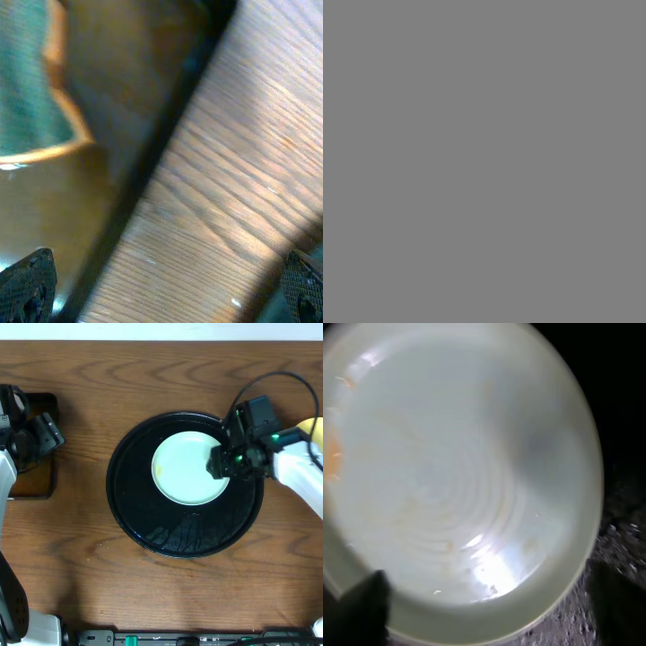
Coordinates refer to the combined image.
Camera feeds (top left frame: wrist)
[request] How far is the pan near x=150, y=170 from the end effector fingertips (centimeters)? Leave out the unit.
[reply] 12.0
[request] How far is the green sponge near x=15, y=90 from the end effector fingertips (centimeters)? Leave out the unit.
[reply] 12.9
